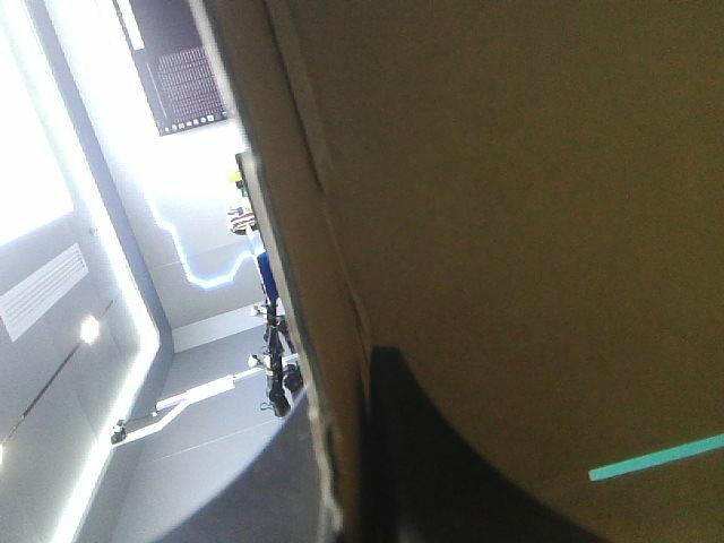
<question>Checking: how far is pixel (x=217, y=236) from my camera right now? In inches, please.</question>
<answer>159.2 in.</answer>
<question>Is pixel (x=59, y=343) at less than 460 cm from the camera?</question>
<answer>Yes.</answer>
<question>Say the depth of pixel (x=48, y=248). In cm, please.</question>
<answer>321.1 cm.</answer>
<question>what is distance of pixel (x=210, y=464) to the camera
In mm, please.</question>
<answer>3251 mm.</answer>
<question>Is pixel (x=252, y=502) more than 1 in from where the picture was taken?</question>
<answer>Yes.</answer>
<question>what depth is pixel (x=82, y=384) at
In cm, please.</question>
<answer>322.1 cm.</answer>
